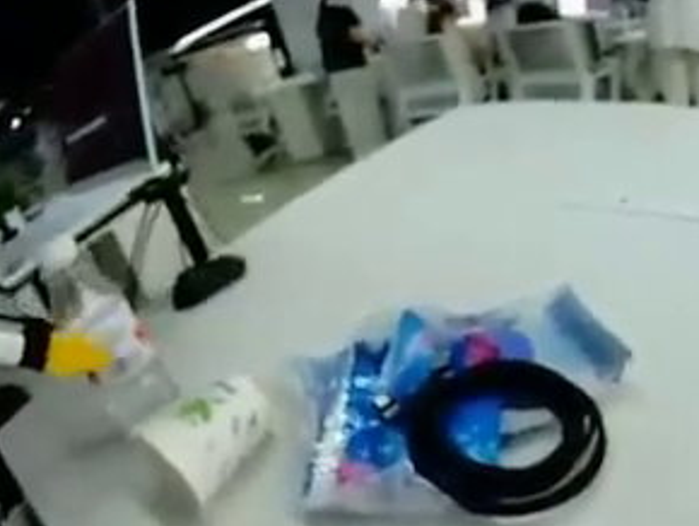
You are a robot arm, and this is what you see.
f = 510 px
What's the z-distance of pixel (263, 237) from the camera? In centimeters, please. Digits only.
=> 71.0
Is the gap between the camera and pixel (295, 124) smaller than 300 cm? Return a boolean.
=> False
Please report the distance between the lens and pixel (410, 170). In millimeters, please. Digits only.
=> 813
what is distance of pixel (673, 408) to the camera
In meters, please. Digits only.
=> 0.252
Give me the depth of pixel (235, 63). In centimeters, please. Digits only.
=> 451.8
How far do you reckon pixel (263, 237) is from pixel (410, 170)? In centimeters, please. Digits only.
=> 26.5
